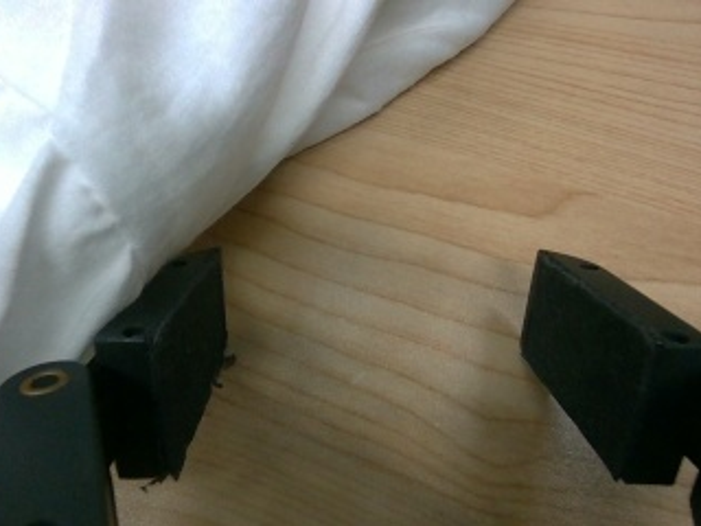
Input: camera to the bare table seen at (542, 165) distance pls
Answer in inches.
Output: 5.3 in
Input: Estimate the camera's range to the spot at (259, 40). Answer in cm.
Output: 8.8 cm
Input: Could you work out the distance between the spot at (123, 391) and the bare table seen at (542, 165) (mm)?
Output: 119 mm
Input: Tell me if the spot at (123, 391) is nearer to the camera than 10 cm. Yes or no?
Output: Yes
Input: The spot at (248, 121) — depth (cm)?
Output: 9.2 cm
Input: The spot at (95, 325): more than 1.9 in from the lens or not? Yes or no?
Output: Yes
